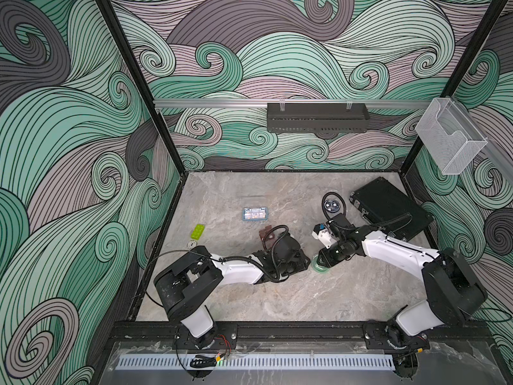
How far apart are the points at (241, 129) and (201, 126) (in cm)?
18.5
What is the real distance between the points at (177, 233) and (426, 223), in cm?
105.5
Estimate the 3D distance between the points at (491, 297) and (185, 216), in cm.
118.3
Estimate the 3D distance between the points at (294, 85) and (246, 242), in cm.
66.3
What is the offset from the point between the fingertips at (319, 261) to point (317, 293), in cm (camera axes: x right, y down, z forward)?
-1.3, 10.6, -3.2
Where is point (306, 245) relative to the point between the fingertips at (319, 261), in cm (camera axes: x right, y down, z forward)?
-4.0, -3.5, 10.6
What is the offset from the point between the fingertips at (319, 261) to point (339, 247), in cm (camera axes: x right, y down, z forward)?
4.5, -8.0, -11.3
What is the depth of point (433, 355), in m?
0.718
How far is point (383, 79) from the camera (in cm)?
91.4
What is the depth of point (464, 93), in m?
0.871
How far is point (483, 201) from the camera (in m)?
0.793
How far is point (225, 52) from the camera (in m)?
0.841
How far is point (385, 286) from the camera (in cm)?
85.9
